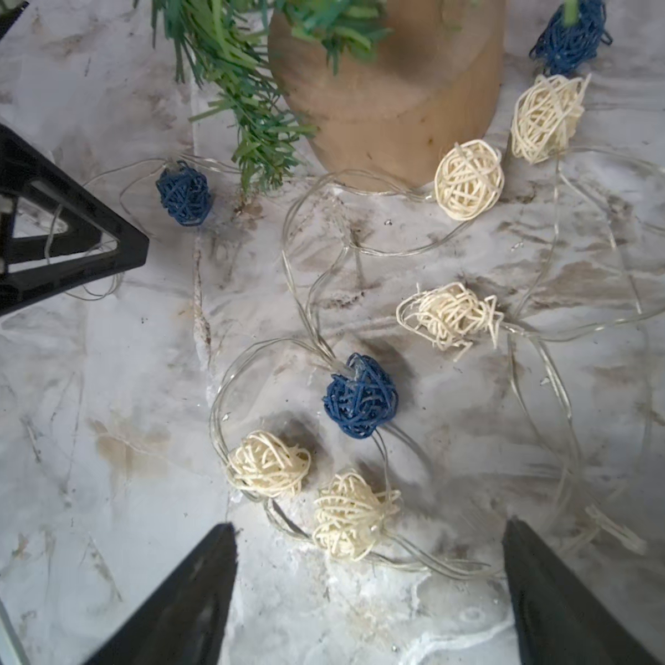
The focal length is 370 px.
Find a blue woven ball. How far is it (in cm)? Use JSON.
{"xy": [361, 400], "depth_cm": 15.7}
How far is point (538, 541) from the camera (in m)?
0.084
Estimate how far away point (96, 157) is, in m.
0.263
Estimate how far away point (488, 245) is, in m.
0.177
